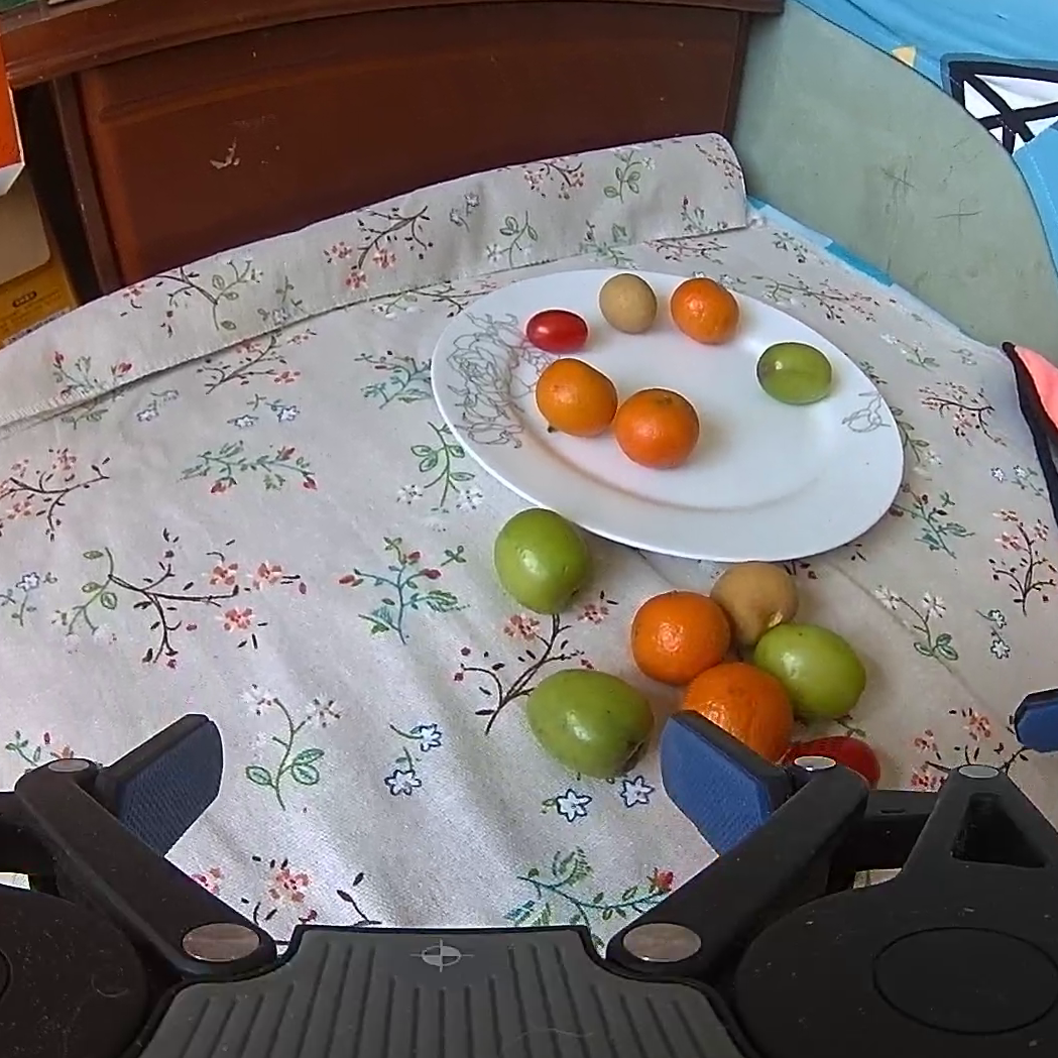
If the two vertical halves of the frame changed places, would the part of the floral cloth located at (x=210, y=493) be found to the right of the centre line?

yes

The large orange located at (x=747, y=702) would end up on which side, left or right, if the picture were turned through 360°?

right

